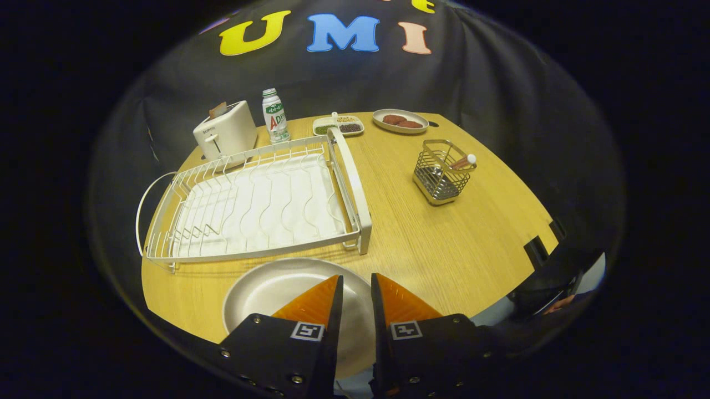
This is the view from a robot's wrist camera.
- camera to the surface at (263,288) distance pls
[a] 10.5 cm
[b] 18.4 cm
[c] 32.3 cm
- [b]
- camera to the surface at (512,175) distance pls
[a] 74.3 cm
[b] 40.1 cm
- [b]
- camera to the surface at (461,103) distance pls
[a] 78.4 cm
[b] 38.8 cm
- [a]
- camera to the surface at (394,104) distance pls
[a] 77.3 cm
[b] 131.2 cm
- [a]
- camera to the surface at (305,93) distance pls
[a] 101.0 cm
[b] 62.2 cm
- [b]
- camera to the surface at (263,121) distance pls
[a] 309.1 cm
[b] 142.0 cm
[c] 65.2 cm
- [c]
